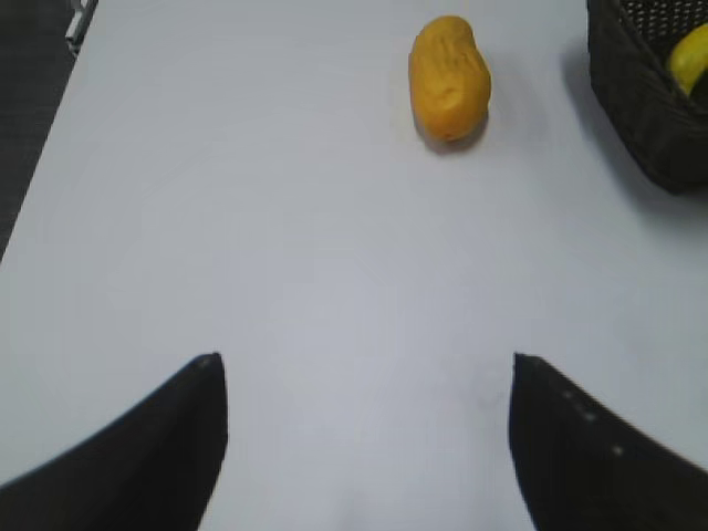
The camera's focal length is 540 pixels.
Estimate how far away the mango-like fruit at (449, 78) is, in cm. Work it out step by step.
Actual size ≈ 6.4 cm
Endpoints: (409, 78), (490, 78)
Size in pixels = 490 - 409 = 81 px
Depth = focal length × actual size / size in pixels = 540 × 6.4 / 81 = 42.7 cm
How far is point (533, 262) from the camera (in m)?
0.39
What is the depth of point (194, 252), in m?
0.42
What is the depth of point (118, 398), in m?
0.37
